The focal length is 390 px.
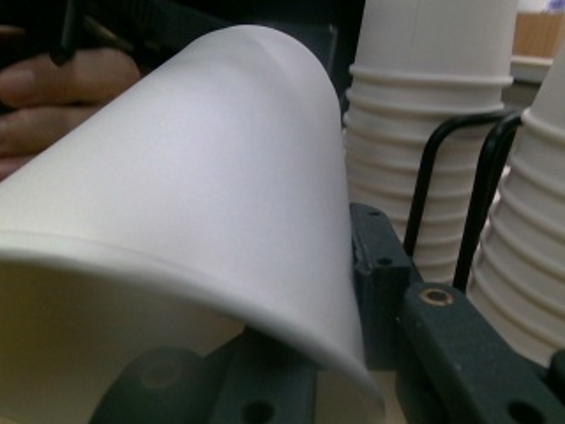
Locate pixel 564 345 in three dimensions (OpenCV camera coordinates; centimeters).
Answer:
(10.7, 5.1, 13.9)

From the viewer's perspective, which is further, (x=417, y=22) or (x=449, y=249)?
(x=449, y=249)

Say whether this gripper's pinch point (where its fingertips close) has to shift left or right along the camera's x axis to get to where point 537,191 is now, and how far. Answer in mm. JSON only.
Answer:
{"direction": "right", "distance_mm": 82}

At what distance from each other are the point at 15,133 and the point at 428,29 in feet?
0.56

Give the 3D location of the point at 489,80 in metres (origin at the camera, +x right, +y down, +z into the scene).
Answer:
(0.100, -0.063, 0.177)

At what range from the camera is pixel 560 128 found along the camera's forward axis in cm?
13.2

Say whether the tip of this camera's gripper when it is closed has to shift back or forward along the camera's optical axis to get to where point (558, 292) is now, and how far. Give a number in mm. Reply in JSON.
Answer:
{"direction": "forward", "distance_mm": 25}

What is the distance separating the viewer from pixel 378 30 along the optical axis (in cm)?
18.9

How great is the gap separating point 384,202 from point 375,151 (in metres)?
0.03

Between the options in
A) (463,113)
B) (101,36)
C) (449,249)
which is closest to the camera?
(101,36)

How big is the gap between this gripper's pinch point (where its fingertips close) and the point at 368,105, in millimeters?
111

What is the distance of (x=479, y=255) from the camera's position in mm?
177

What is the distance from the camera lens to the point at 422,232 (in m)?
0.21

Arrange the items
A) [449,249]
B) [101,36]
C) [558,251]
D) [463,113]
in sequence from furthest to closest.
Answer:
[449,249] → [463,113] → [101,36] → [558,251]

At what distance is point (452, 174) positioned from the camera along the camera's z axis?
0.636 feet

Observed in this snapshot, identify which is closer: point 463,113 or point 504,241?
point 504,241

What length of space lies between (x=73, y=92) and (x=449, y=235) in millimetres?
189

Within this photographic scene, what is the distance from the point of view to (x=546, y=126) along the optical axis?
0.14m

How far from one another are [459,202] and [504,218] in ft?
0.14

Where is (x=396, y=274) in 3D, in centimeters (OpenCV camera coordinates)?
(2.2, 1.2, 7.4)

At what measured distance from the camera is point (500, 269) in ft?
0.52

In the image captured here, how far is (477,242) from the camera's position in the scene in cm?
17.4

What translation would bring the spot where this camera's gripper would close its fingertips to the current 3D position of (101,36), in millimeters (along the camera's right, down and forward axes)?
(-88, -76, 45)

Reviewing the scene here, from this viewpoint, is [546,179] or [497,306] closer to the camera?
[546,179]

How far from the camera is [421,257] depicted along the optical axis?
8.45 inches

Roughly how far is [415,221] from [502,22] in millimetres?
104

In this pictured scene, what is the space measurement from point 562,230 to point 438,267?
0.09m
